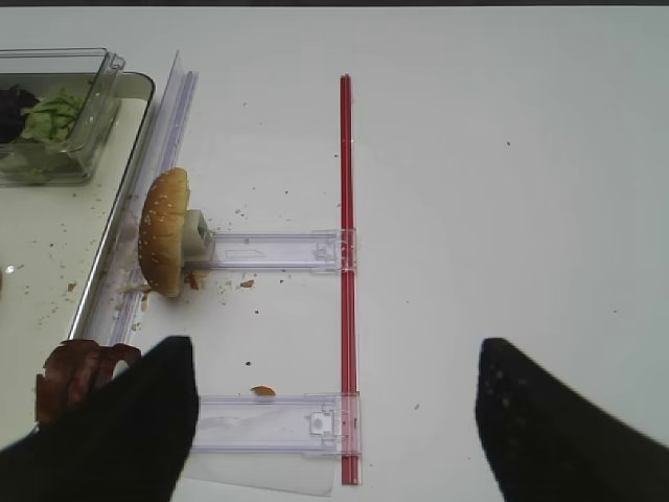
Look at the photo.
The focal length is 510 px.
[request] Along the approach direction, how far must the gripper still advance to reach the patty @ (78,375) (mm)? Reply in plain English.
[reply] The along-axis distance from the fingertips to the patty @ (78,375) works out to 140 millimeters.
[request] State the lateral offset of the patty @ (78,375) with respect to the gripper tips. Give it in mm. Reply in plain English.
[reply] To line the gripper up with the patty @ (78,375), it needs to move 143 millimeters to the left.
